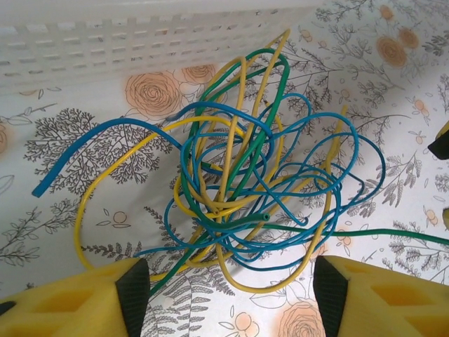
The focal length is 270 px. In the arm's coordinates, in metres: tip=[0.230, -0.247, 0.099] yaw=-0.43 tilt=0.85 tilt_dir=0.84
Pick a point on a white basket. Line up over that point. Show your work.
White basket: pixel (58, 42)
Where the gripper would land: (190, 268)
Error right in the image ≈ -0.076 m
Error up in the image ≈ 0.101 m
Image right, in the arm's axes = (cos(yaw), sin(yaw)) = (cos(-0.43), sin(-0.43)) = (0.909, -0.417)
Image up, in the arm's axes = (-sin(yaw), cos(yaw)) = (0.417, 0.909)
Move = error right × image right + error up × image up = -0.076 × (0.909, -0.417) + 0.101 × (0.417, 0.909) = (-0.027, 0.124) m
New position = tip + move = (0.230, -0.247) + (-0.027, 0.124) = (0.203, -0.123) m
Length of the move = √((-0.027)² + 0.124²) = 0.127 m
Lined up before the move (within 0.02 m)? 0.127 ≥ 0.02, so no
